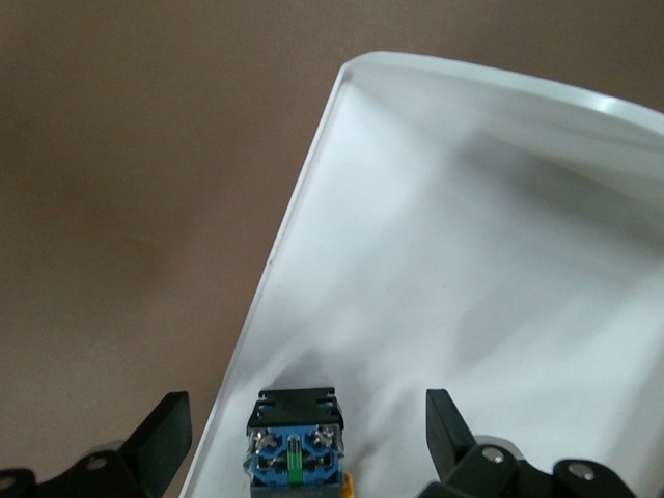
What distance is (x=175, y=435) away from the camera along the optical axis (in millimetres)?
136

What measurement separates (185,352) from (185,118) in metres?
0.215

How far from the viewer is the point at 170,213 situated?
0.361 m

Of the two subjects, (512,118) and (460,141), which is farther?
(460,141)

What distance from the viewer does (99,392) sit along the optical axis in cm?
38.4

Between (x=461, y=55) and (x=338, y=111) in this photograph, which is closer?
(x=338, y=111)

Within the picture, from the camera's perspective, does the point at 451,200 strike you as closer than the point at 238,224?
Yes

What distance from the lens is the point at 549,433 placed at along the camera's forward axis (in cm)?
18.5

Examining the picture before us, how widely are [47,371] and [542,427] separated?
419 millimetres

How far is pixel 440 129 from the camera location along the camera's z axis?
0.518 feet

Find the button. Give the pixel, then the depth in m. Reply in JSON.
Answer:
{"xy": [296, 436], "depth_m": 0.153}

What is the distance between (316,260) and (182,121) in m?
0.250

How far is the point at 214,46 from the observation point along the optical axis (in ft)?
1.122

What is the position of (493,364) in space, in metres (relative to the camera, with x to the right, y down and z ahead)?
(0.071, 0.051, 0.179)

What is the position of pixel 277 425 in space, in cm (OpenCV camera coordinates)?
(-2.2, 6.7, 15.3)

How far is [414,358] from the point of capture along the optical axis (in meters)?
0.178

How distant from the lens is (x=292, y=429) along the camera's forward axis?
153 millimetres

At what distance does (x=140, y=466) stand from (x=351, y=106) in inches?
5.52
